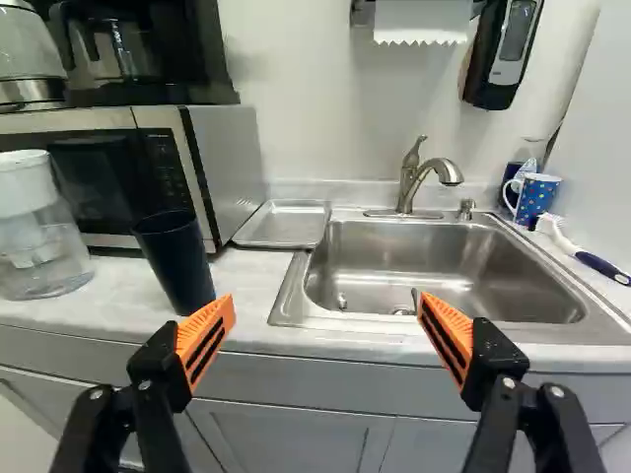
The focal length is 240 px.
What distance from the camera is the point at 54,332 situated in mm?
418

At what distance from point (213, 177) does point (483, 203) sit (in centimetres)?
86.2

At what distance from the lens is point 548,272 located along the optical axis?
518mm

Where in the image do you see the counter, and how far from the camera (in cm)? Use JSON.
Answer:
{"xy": [107, 307], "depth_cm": 43.4}

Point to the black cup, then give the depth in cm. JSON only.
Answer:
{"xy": [175, 258], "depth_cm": 35.4}

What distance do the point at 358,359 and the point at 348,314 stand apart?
0.237ft

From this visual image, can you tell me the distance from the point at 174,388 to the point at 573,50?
3.660 feet

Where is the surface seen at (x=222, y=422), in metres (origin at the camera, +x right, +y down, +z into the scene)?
(-0.229, 0.393, 0.524)

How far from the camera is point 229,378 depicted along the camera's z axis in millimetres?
445

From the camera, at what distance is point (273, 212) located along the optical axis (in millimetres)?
838

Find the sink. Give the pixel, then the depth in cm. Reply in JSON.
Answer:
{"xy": [444, 258], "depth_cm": 78.4}

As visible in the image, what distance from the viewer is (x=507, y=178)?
747 millimetres

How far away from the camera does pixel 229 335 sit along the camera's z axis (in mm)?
386

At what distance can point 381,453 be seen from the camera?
533mm

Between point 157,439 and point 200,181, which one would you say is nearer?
point 157,439

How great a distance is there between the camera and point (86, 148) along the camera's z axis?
1.439ft

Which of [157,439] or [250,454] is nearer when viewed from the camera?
[157,439]

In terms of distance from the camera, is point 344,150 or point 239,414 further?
point 344,150

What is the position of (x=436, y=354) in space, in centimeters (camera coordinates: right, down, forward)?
(17.0, 16.4, 35.9)

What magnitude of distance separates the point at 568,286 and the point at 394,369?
1.353ft
